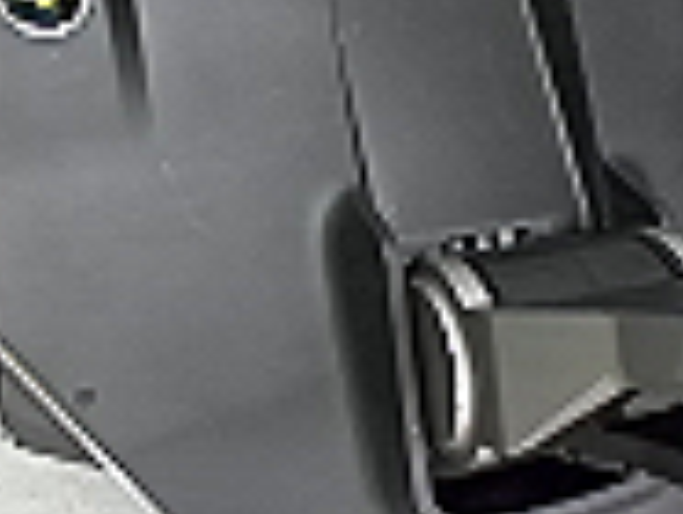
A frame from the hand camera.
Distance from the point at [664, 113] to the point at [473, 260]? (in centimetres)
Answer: 25.5
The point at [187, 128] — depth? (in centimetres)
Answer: 41.2
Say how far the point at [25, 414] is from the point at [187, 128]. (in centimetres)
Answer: 18.9
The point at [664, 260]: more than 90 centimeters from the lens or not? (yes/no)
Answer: No
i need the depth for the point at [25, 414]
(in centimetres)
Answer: 39.3
